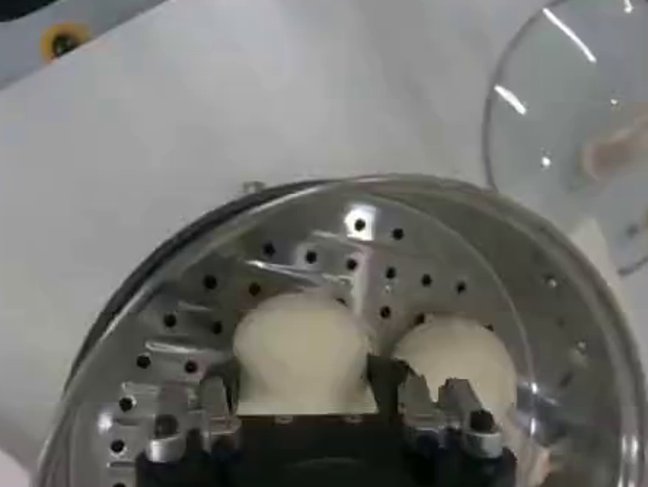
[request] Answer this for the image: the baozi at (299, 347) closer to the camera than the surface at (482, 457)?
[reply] No
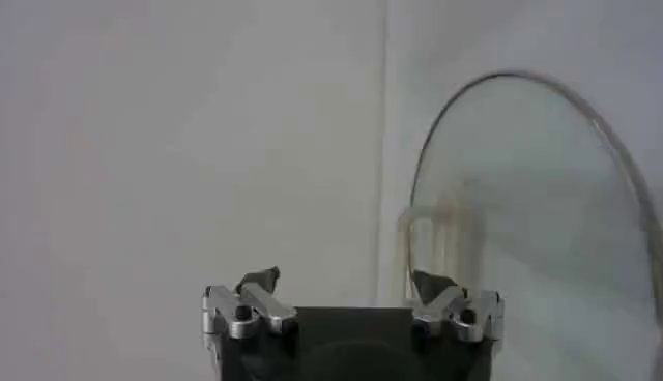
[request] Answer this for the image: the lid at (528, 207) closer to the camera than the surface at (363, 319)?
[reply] No
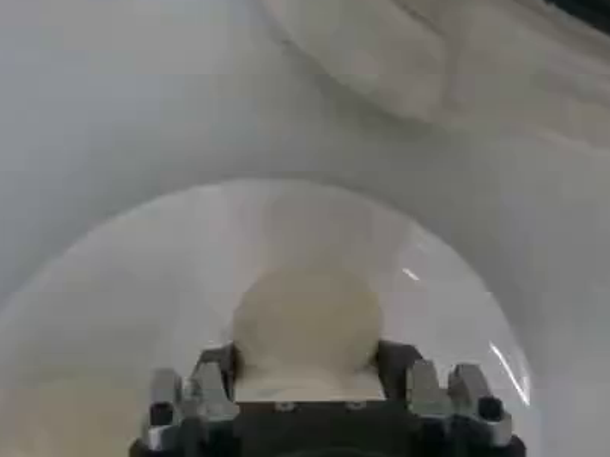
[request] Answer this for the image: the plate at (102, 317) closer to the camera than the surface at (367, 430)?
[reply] No
